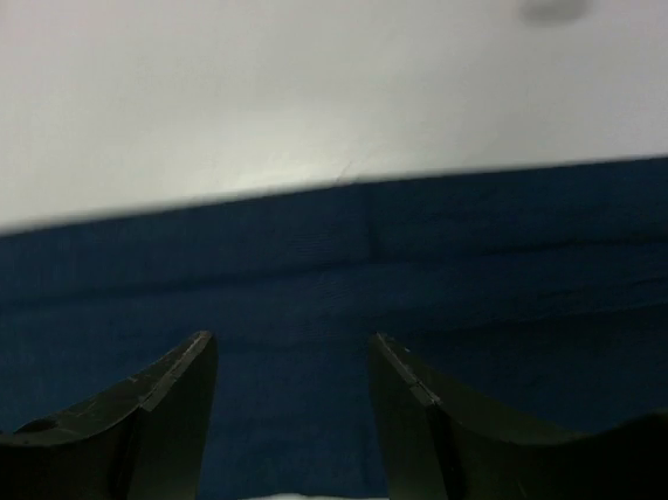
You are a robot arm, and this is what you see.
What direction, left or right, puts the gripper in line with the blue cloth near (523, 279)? Right
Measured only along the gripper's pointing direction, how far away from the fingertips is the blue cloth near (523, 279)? 0.077 m
